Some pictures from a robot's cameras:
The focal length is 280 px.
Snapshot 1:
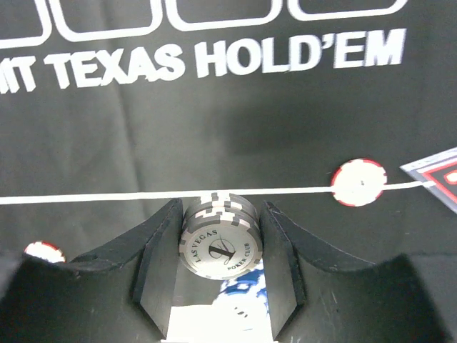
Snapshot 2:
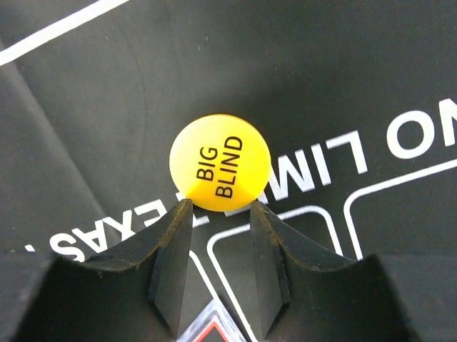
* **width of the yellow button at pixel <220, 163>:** 4.9 cm
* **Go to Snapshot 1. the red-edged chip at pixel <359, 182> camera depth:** 21.8 cm
